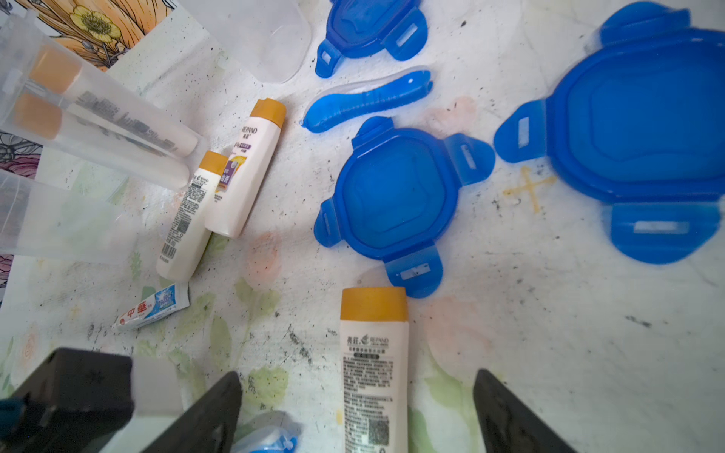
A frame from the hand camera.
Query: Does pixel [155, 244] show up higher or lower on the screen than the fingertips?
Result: Pixel [155, 244] is higher in the frame.
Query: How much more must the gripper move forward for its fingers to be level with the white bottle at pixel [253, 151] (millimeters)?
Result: Close to 160 mm.
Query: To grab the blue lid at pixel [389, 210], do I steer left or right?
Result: From what I can see, right.
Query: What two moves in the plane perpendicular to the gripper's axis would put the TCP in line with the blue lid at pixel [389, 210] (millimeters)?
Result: The alignment correction needed for the blue lid at pixel [389, 210] in the end effector's frame is 21 mm to the right and 27 mm up.
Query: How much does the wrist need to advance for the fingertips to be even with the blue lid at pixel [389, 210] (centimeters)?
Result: 9.7 cm along the approach axis.
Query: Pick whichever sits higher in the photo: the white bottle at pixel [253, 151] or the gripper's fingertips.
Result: The white bottle at pixel [253, 151] is higher in the photo.
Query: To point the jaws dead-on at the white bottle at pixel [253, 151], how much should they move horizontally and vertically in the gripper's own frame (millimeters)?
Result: You'd move 89 mm to the left and 51 mm up.
